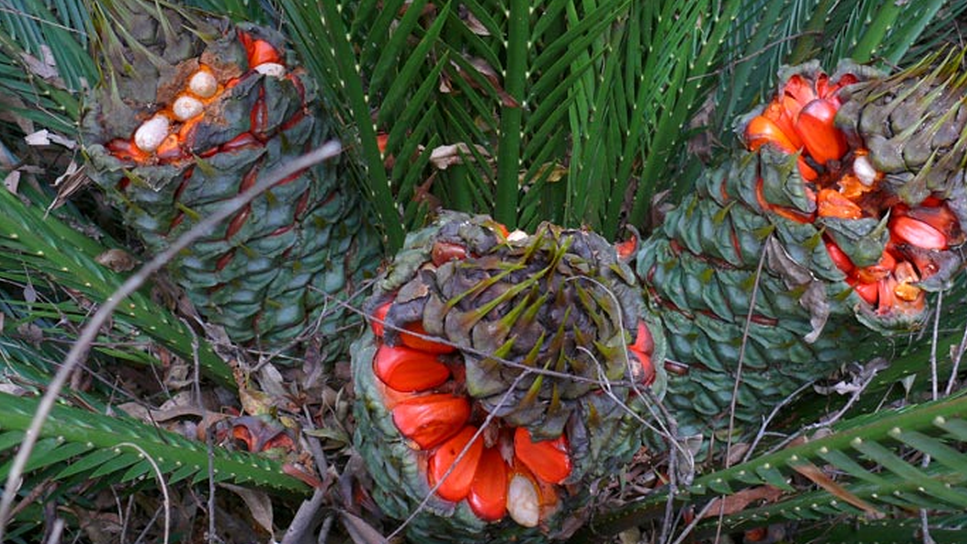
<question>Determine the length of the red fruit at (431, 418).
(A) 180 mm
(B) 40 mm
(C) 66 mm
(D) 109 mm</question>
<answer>B</answer>
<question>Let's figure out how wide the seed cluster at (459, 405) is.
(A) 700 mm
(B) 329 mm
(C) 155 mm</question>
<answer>C</answer>
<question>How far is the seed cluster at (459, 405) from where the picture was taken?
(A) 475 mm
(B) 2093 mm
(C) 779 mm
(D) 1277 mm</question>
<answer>C</answer>
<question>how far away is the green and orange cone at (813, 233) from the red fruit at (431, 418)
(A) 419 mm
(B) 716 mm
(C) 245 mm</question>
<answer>C</answer>
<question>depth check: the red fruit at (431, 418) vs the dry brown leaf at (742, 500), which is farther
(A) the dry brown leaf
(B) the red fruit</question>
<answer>A</answer>
